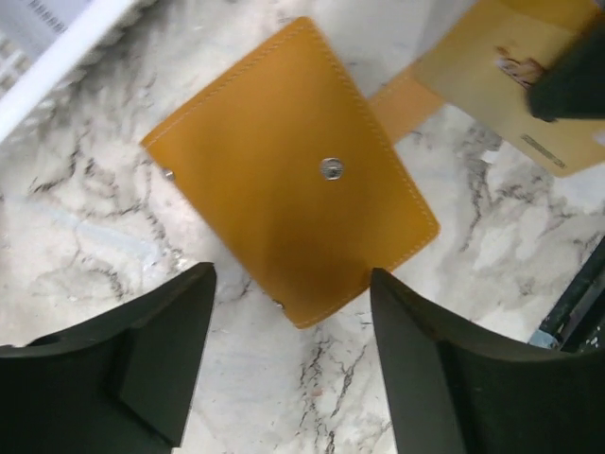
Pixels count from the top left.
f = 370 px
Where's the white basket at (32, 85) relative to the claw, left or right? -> I'm going with left.
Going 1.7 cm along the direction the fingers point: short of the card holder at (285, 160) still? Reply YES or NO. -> YES.
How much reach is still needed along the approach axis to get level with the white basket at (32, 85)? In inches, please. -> About 0.6 in along the axis.
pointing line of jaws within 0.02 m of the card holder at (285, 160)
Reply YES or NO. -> NO.
